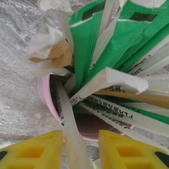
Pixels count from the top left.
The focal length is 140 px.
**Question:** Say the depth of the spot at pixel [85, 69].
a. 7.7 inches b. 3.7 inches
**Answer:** b

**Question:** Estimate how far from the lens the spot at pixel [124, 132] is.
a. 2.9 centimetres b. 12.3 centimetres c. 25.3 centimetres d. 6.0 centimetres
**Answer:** b

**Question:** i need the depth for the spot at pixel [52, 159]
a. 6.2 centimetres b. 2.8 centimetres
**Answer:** a

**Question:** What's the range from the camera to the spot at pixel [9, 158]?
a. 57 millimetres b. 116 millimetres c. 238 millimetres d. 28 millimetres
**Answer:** a

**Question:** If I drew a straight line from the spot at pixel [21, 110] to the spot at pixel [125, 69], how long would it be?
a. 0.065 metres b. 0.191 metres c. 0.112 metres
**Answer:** b

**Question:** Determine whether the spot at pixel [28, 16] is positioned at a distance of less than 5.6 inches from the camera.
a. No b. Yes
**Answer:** a

